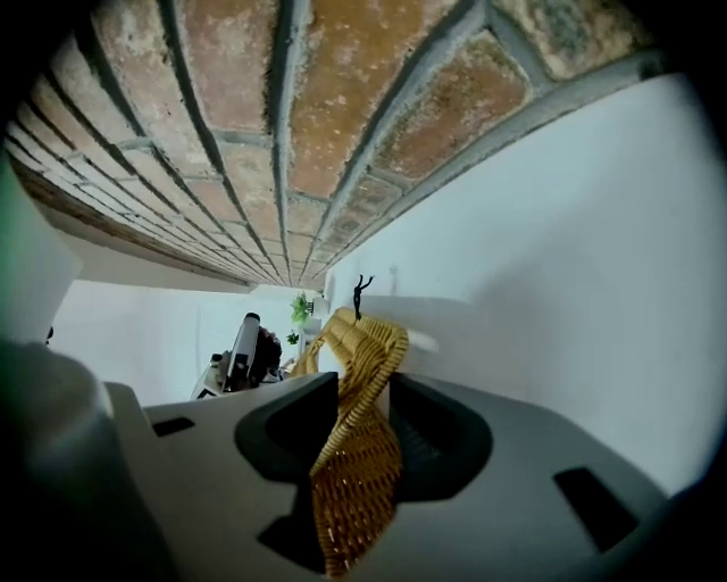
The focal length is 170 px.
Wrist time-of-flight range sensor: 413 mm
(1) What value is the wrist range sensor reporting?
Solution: It reports 413 mm.
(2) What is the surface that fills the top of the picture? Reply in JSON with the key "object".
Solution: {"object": "brick wall"}
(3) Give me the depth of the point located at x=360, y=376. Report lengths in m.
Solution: 0.107
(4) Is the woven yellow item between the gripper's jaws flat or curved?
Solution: It is curved, with a bent and twisted shape.
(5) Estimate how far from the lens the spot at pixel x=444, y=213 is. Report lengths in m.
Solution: 0.122
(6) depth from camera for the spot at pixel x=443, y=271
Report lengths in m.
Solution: 0.122
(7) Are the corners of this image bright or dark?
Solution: The corners of the image are dark.
